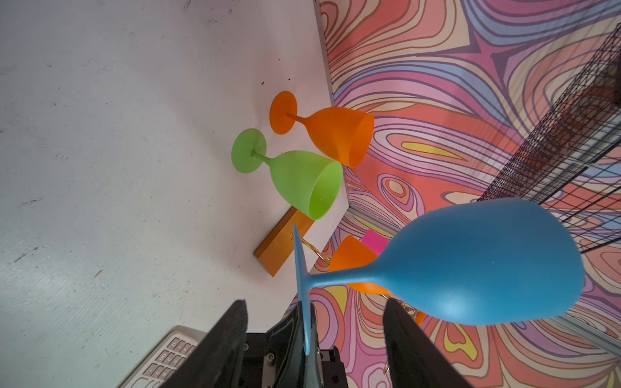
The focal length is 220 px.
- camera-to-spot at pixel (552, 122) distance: 35.4 centimeters.
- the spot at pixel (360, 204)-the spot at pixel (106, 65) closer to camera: The spot at pixel (106, 65).
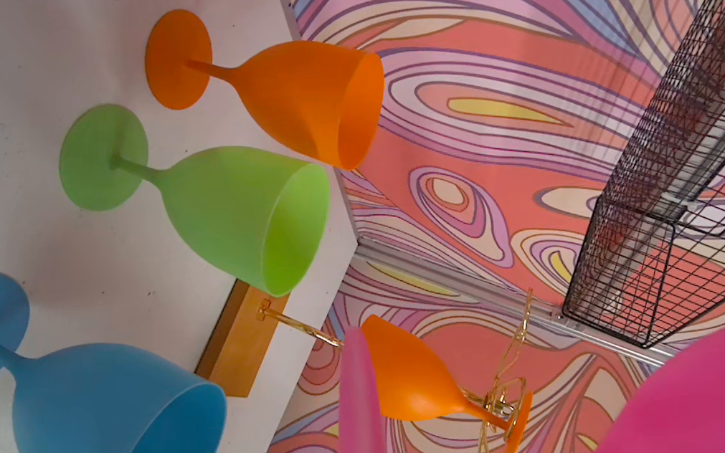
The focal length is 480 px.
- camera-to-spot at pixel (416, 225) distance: 90.3 centimeters.
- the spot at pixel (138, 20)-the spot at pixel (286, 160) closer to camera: The spot at pixel (286, 160).
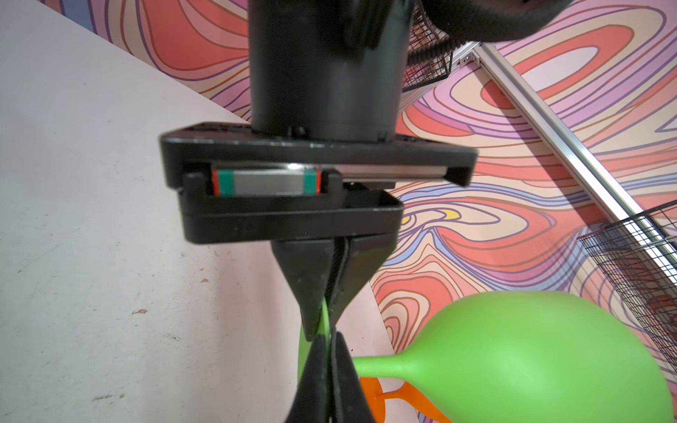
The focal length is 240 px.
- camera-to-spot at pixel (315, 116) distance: 6.9 centimeters.
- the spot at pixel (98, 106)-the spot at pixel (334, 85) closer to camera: The spot at pixel (334, 85).
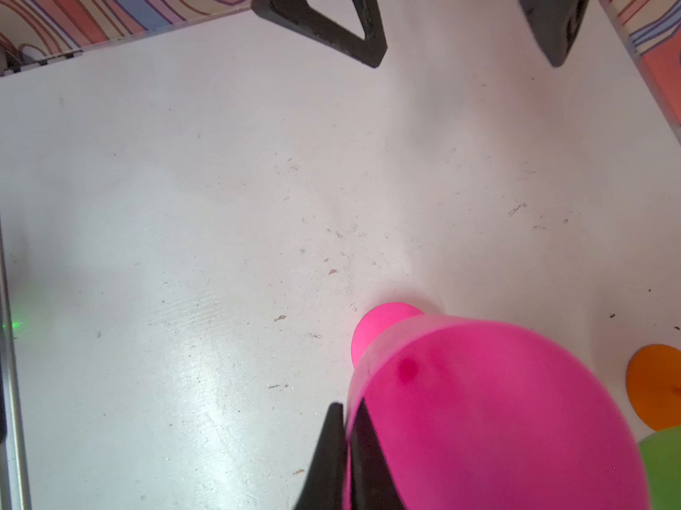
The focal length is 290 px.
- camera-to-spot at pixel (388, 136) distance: 30.7 centimeters.
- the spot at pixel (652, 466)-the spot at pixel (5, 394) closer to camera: The spot at pixel (652, 466).
